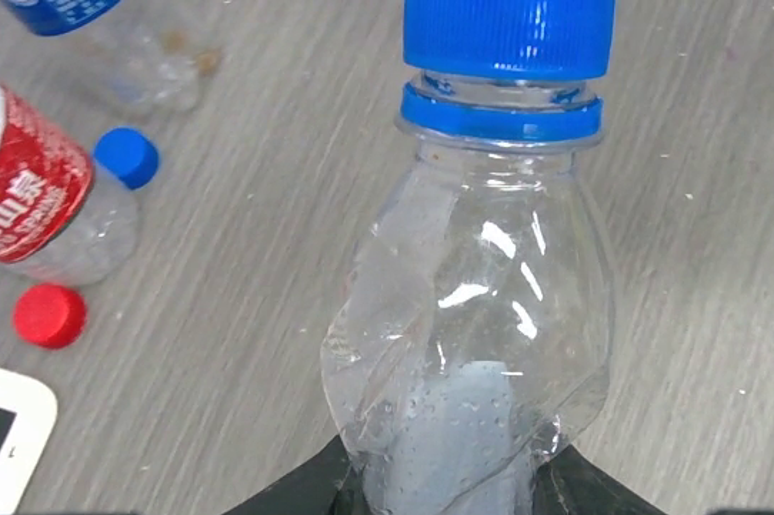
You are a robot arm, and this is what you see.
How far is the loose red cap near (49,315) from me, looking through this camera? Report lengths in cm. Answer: It's 29.4 cm away.
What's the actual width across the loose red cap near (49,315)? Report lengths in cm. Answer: About 3.3 cm, judging by the image.
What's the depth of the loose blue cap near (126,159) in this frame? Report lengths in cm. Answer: Approximately 31.0 cm.
